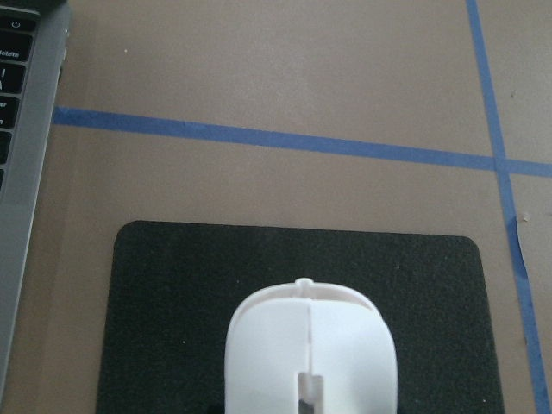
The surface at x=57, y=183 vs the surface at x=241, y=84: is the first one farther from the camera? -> No.
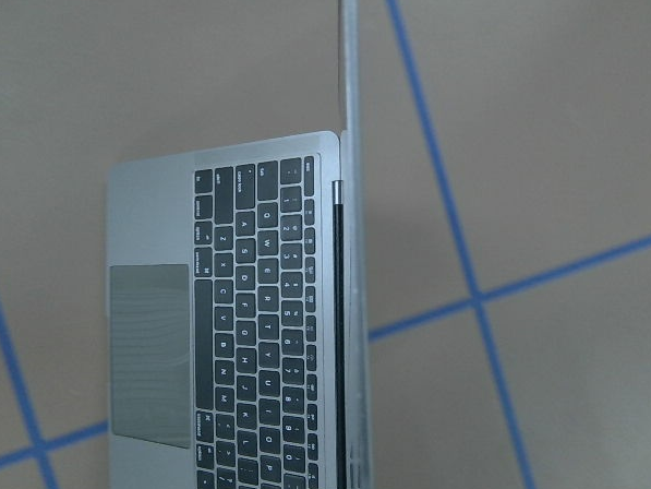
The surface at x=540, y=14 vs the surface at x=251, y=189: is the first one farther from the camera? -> Yes.
